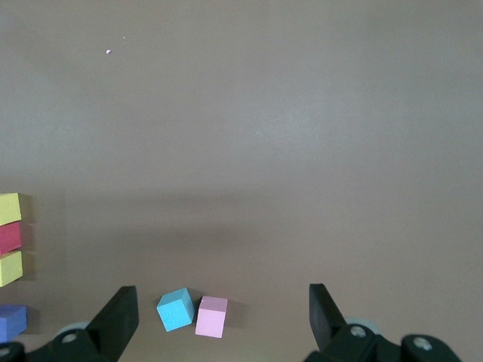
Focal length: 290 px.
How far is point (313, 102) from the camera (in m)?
0.63
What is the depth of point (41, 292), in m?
0.69
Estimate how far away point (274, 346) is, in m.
0.69
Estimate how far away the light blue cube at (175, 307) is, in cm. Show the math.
True size ≈ 7.6 cm
Endpoints: (170, 292), (182, 326)
Apparent size = √((182 - 170)² + (326 - 292)²) = 36 px
Distance = focal length · true size / apparent size = 290 · 7.6 / 36 = 61.2 cm
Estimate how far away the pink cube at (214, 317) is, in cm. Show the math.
True size ≈ 5.9 cm
Endpoints: (198, 314), (224, 319)
Apparent size = √((224 - 198)² + (319 - 314)²) = 26 px
Distance = focal length · true size / apparent size = 290 · 5.9 / 26 = 65.8 cm
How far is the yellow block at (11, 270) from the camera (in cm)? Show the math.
True size ≈ 6.6 cm
Endpoints: (11, 252), (11, 281)
Apparent size = 281 - 252 = 29 px
Distance = focal length · true size / apparent size = 290 · 6.6 / 29 = 66.0 cm
